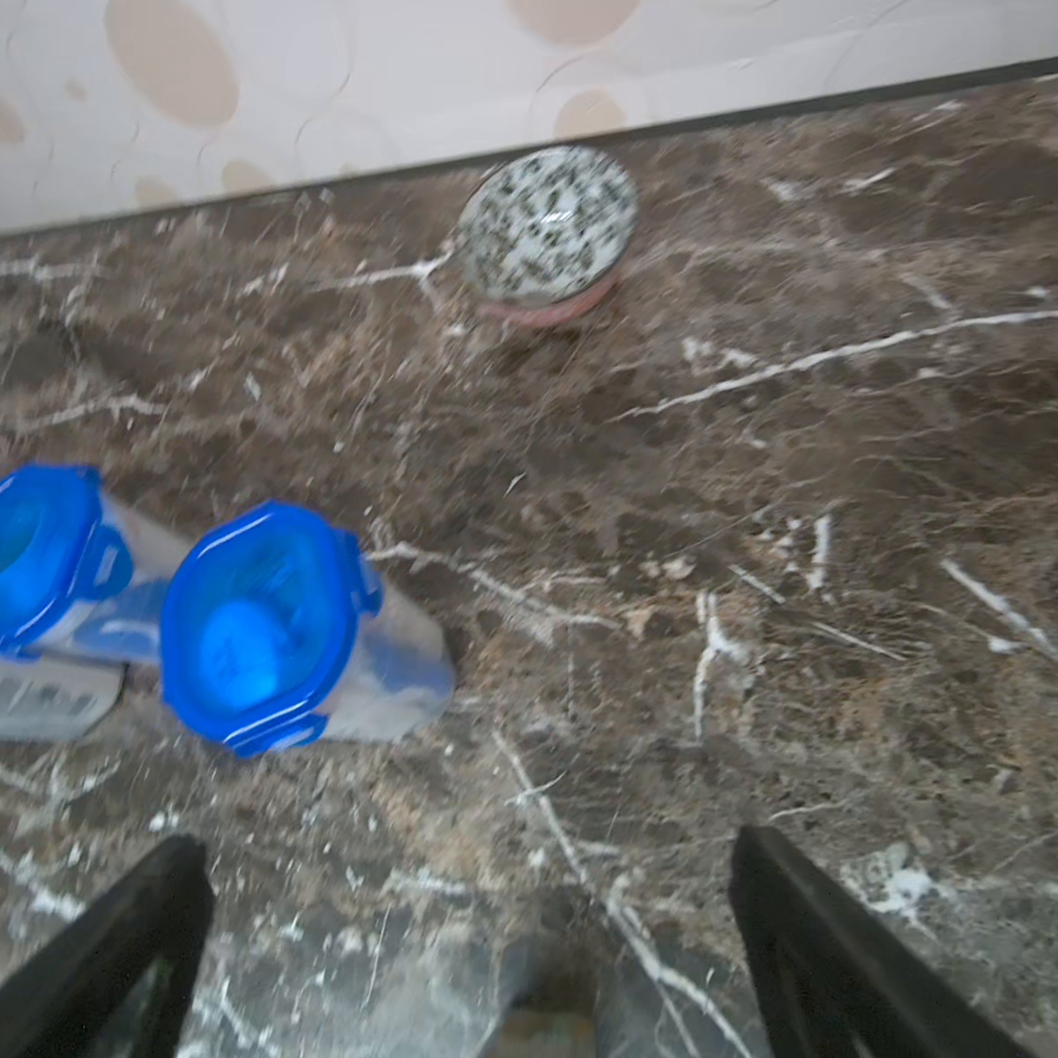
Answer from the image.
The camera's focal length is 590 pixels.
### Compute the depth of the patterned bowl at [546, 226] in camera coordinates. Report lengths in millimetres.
It's roughly 415 mm from the lens.

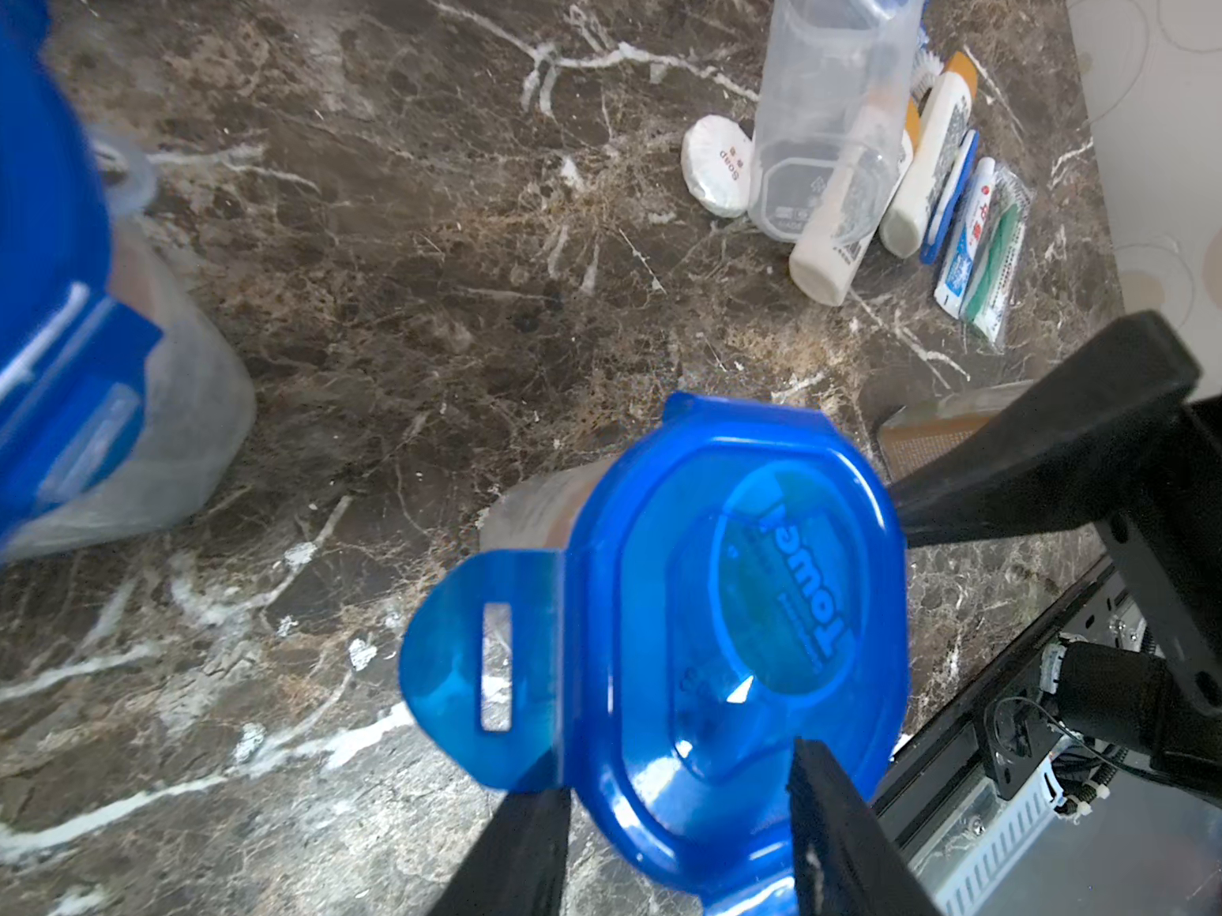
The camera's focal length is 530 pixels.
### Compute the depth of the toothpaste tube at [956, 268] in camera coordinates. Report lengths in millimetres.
It's roughly 364 mm from the lens.

